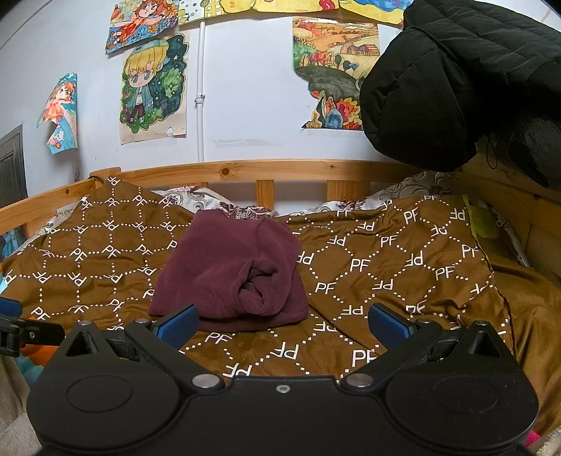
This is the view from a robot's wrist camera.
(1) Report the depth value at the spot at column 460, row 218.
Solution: 16.0in
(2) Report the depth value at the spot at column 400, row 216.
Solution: 18.7in
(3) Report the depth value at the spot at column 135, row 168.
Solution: 29.2in
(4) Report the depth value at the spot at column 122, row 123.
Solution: 27.1in
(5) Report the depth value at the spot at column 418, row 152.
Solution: 16.3in
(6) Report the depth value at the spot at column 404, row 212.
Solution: 18.5in
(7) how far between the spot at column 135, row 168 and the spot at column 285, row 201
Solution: 20.2in
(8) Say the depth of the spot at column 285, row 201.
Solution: 28.2in
